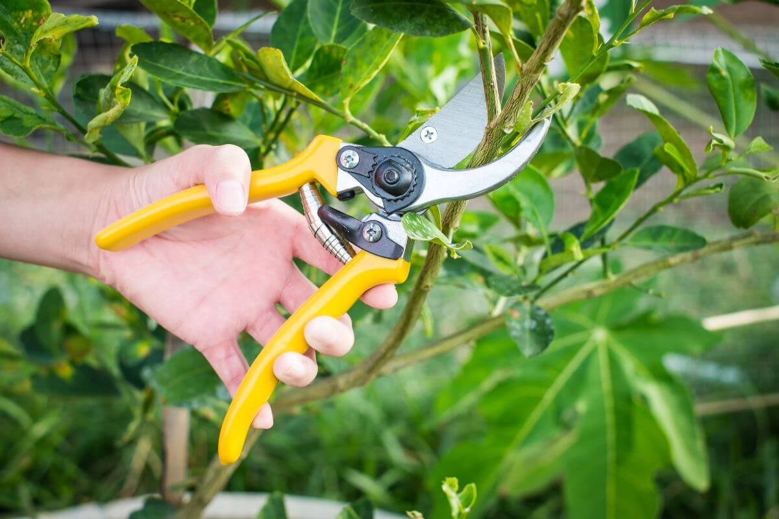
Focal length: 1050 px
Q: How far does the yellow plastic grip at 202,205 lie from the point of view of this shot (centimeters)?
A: 47.9
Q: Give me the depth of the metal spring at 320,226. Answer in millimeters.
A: 476
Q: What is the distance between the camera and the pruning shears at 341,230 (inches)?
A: 18.7
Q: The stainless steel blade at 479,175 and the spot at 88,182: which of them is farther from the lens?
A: spot at 88,182
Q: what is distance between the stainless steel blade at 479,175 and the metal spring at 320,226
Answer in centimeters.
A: 8.0
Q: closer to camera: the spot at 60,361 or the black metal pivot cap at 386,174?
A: black metal pivot cap at 386,174
